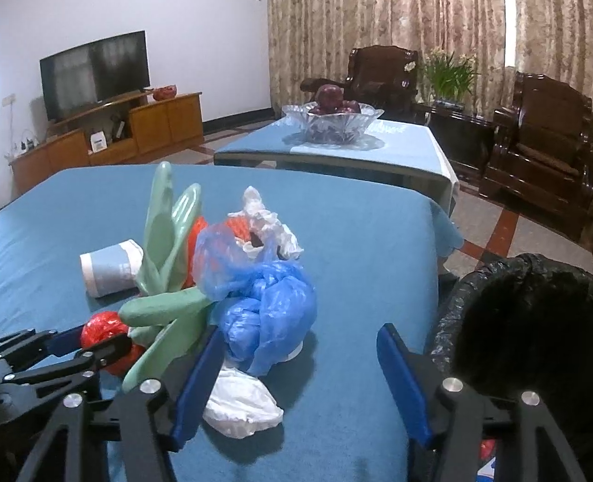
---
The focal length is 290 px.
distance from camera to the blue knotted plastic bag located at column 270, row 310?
16.1 centimeters
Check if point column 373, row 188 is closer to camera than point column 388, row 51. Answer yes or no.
yes
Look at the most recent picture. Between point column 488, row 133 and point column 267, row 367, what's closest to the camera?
point column 267, row 367
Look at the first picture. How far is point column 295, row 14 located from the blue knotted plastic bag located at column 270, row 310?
400.0 centimeters
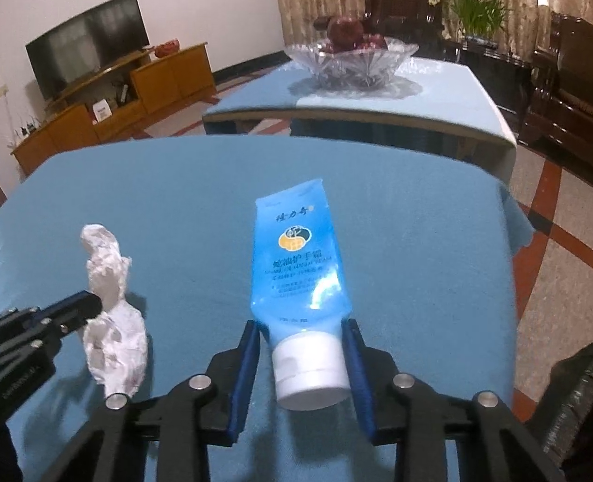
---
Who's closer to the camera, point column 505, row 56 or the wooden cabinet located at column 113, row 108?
point column 505, row 56
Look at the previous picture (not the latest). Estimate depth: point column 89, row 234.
39.0 centimeters
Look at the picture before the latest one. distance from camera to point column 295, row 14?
285.1 centimeters
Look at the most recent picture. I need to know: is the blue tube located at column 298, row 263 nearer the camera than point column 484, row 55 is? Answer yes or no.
yes
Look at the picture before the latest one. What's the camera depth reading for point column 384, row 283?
27.4 centimeters
